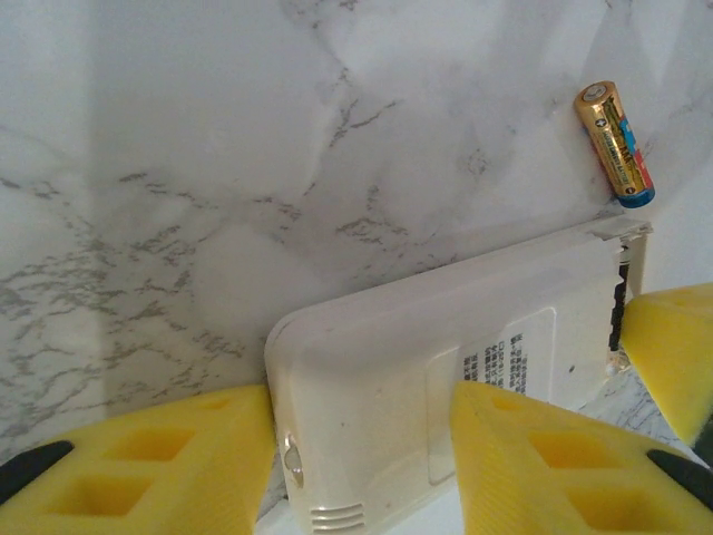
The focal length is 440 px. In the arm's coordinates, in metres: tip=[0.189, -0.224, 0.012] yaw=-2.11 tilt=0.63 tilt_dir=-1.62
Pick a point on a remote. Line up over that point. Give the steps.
Remote: at (446, 322)
Going straight down, the gripper lands at: (359, 401)
Gap right in the picture ≈ 0.014 m
Gap up in the picture ≈ 0.019 m
Picture right, in the arm's axes = (cos(yaw), sin(yaw)) = (cos(-2.11), sin(-2.11)) = (-0.513, -0.858)
Picture up, in the arm's axes = (-sin(yaw), cos(yaw)) = (0.858, -0.513)
Move = gap right × picture right + gap up × picture up = 0.014 × (-0.513, -0.858) + 0.019 × (0.858, -0.513) = (0.009, -0.022) m
Goal = tip + move = (0.189, -0.224) + (0.009, -0.022) = (0.198, -0.246) m
Length of the move = √(0.009² + (-0.022)²) = 0.024 m
Lined up to begin with (within 0.02 m)? 0.024 ≥ 0.02, so no
